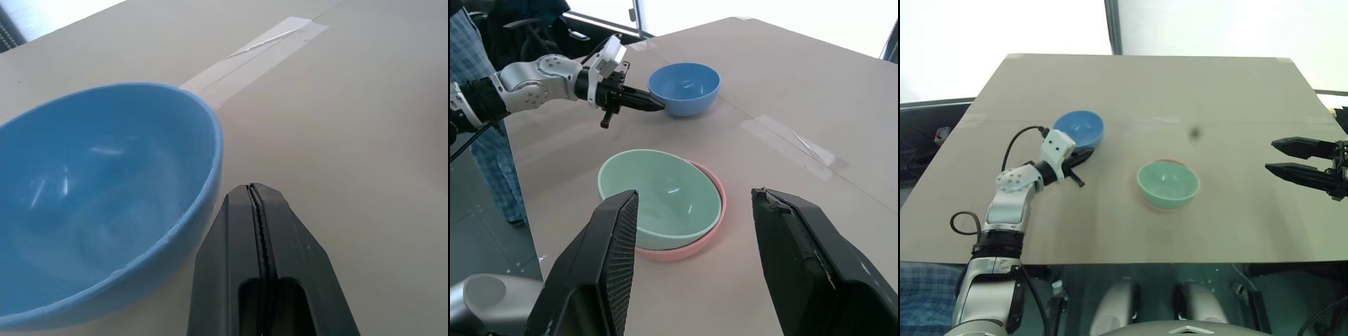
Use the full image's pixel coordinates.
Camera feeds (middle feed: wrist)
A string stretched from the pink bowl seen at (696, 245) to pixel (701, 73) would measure 38.4 cm.
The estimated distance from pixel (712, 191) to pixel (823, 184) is 18.1 cm.
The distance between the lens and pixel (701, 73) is 54.2 cm.
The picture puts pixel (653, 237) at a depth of 23.8 cm.
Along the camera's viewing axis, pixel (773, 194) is 8.8 cm out.
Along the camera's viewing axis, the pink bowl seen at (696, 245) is 26.0 cm out.
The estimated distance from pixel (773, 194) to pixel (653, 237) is 16.5 cm.
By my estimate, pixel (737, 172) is 40.6 cm from the camera.
